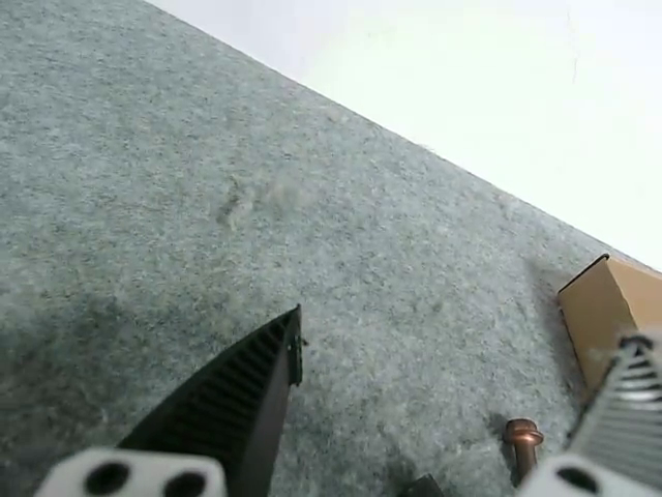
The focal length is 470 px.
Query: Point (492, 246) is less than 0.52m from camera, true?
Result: Yes.
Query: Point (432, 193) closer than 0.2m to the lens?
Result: No.
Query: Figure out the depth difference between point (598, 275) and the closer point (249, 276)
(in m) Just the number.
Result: 0.076
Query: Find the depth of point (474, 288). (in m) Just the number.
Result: 0.331
